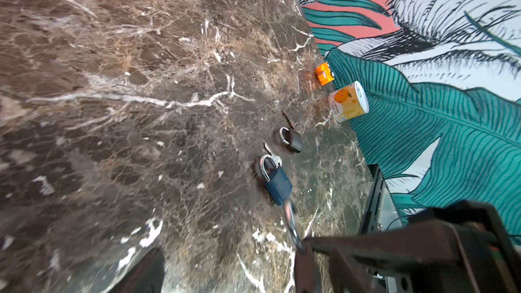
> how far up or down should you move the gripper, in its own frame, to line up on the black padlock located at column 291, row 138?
Down 51 mm.
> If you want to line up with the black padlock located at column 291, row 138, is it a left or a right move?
Right.
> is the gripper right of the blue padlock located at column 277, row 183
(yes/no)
No.
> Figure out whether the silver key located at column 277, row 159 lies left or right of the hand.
Right.
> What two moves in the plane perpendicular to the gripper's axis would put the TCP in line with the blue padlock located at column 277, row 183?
Right 46 mm / down 75 mm.
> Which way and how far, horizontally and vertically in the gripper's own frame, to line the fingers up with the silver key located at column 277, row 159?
Right 52 mm / down 68 mm.
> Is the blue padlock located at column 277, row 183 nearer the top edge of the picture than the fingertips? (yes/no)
Yes.
